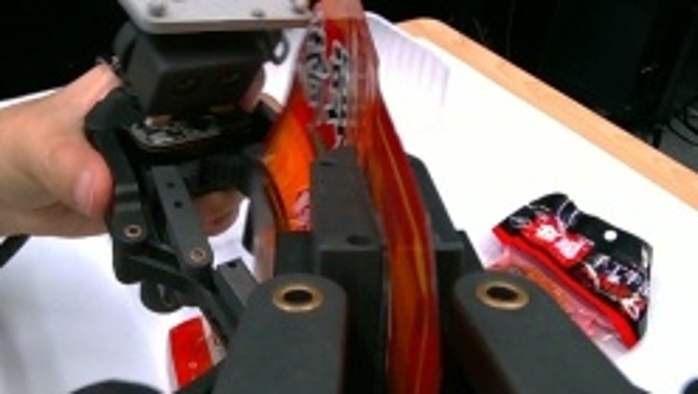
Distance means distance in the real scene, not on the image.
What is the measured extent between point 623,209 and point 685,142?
1.584 m

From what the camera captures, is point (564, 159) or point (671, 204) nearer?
point (671, 204)

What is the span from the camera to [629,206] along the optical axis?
49.9 centimetres

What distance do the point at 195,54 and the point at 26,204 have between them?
119 millimetres

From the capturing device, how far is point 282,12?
213mm

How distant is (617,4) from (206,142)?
169.0 centimetres

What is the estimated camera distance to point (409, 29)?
2.530 feet

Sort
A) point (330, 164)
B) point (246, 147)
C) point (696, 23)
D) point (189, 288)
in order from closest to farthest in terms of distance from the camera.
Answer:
point (330, 164) < point (189, 288) < point (246, 147) < point (696, 23)

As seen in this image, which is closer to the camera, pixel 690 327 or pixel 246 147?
pixel 246 147

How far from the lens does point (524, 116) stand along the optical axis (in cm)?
59.9

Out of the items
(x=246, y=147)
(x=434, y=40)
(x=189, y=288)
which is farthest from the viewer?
(x=434, y=40)

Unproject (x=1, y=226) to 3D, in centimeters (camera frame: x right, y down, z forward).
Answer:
(-16.6, 1.4, 28.1)

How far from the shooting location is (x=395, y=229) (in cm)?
8.4

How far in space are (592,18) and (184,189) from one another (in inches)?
68.62

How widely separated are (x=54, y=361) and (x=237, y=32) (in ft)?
0.816

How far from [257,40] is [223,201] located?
0.223 ft

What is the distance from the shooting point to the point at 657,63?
1.695m

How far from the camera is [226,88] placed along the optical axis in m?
0.229

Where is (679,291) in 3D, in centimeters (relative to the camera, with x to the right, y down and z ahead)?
(22.2, 6.3, 43.1)

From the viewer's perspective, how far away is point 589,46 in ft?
5.773

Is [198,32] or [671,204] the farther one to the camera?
[671,204]

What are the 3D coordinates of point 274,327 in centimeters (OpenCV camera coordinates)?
(-0.8, 1.4, 6.6)

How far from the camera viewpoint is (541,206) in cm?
45.5
